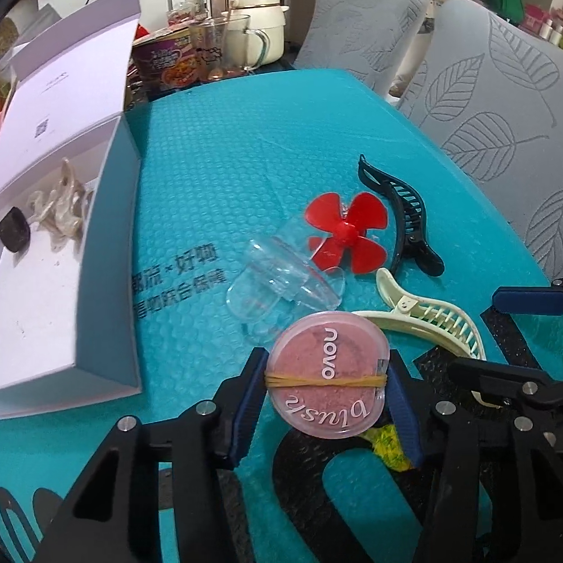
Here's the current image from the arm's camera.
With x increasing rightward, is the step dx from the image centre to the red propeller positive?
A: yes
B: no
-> A
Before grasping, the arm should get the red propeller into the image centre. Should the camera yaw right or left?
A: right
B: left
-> A
